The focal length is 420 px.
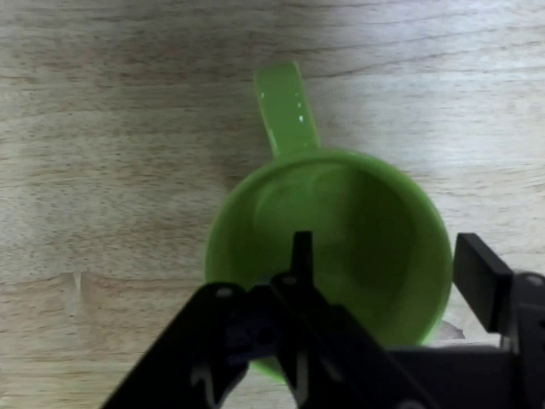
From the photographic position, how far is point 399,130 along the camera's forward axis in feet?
0.727

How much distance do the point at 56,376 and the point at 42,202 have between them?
107mm

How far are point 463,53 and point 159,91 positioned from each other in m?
0.163

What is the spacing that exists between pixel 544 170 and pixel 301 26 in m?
0.154

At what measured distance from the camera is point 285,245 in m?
0.220

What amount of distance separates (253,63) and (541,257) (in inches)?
7.68

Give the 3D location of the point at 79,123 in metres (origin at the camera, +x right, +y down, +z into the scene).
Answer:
(-0.104, -0.044, 0.237)

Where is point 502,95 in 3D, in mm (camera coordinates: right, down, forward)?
(123, -59, 213)

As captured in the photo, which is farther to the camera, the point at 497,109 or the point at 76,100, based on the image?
the point at 76,100

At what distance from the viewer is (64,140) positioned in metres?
0.239

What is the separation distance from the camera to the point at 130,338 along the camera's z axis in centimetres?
25.7

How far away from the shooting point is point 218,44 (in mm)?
223

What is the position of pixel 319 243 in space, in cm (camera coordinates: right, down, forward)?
(2.5, 2.1, 22.0)

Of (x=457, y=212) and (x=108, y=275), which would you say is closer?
(x=457, y=212)

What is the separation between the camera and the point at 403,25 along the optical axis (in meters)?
0.212

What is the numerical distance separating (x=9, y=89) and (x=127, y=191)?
8.0 centimetres

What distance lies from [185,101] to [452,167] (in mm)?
150

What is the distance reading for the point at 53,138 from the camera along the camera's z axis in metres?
0.240

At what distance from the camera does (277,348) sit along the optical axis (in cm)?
12.0

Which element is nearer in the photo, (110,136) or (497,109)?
(497,109)

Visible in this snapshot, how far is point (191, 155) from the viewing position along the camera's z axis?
23.4 cm
